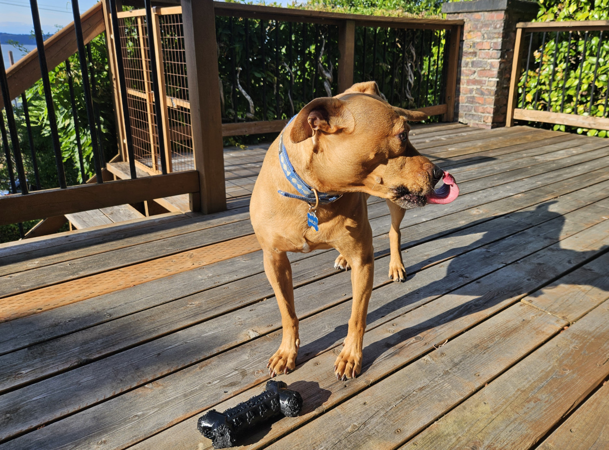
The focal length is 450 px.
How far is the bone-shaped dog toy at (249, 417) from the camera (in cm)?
149.1
